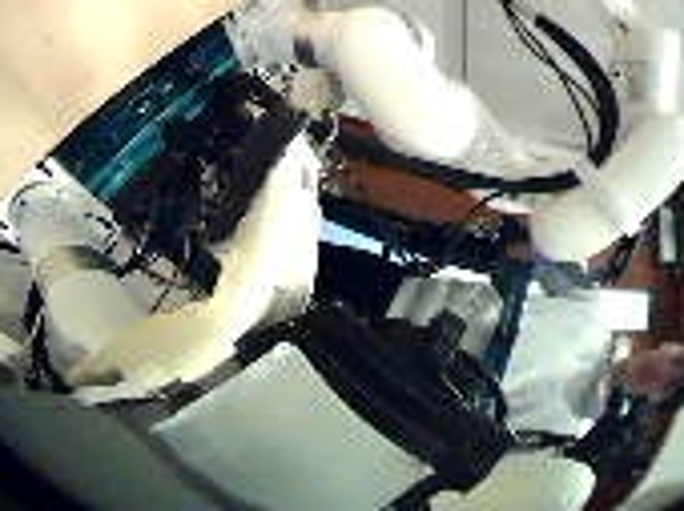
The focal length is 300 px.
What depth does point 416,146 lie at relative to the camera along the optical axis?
29.7cm

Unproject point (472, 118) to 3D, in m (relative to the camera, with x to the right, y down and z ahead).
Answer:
(0.135, -0.126, 0.281)

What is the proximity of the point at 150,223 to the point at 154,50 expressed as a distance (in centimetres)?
30.2

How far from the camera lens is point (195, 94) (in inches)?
16.85

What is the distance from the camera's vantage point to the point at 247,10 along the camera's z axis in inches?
14.87

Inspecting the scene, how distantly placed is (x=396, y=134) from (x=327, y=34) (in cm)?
17.9

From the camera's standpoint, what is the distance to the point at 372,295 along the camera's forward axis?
0.84 metres

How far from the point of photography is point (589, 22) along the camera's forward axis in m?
0.68

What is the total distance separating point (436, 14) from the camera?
921 mm

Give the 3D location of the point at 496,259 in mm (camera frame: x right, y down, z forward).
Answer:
(321, 37, 676)

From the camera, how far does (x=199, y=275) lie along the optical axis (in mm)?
631

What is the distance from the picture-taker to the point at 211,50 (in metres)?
0.39

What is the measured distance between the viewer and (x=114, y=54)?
261 mm

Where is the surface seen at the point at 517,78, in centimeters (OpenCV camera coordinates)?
(77.7, -66.6, 106.1)
